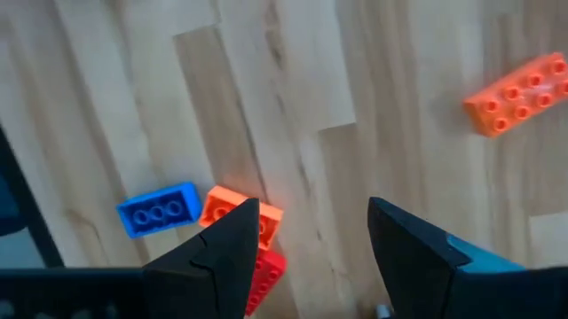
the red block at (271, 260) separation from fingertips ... 17.0 centimeters.
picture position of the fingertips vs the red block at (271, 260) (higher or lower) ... Higher.
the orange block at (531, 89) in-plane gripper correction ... 16.3 centimeters to the right; 3.2 centimeters up.
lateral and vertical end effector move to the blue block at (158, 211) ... 12.8 centimeters to the left; 7.7 centimeters down.
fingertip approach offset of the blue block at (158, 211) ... 12.8 centimeters.
